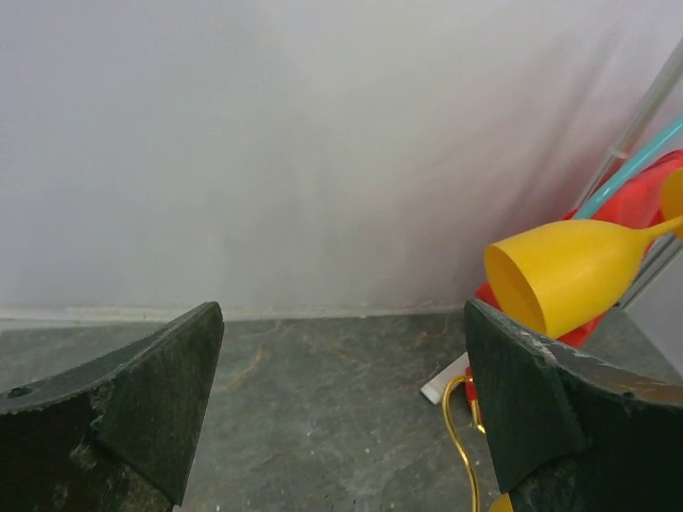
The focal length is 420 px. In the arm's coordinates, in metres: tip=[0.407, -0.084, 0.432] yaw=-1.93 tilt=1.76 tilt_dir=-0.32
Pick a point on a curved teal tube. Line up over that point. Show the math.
Curved teal tube: at (644, 157)
Spot straight below the gripper: below the picture
Error right in the picture ≈ 0.270 m
Error up in the picture ≈ 0.228 m
Picture right, in the arm's axes = (cos(yaw), sin(yaw)) = (cos(-1.93), sin(-1.93)) = (-0.352, -0.936)
Picture up, in the arm's axes = (-sin(yaw), cos(yaw)) = (0.936, -0.352)
Move = error right × picture right + error up × picture up = 0.270 × (-0.352, -0.936) + 0.228 × (0.936, -0.352) = (0.118, -0.333) m
New position = tip + move = (0.407, -0.084) + (0.118, -0.333) = (0.525, -0.417) m
Distance to move = √(0.118² + (-0.333)²) = 0.353 m
Lined up before the move (within 0.02 m)? 0.353 ≥ 0.02, so no
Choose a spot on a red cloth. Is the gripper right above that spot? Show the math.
Red cloth: at (632, 207)
Spot straight below the gripper: below the picture
Error right in the picture ≈ 0.294 m
Error up in the picture ≈ 0.230 m
Picture right, in the arm's axes = (cos(yaw), sin(yaw)) = (cos(-1.93), sin(-1.93)) = (-0.352, -0.936)
Picture up, in the arm's axes = (-sin(yaw), cos(yaw)) = (0.936, -0.352)
Move = error right × picture right + error up × picture up = 0.294 × (-0.352, -0.936) + 0.230 × (0.936, -0.352) = (0.112, -0.356) m
New position = tip + move = (0.407, -0.084) + (0.112, -0.356) = (0.519, -0.440) m
Distance to move = √(0.112² + (-0.356)²) = 0.373 m
Lined up (within 0.02 m)? 0.373 ≥ 0.02, so no
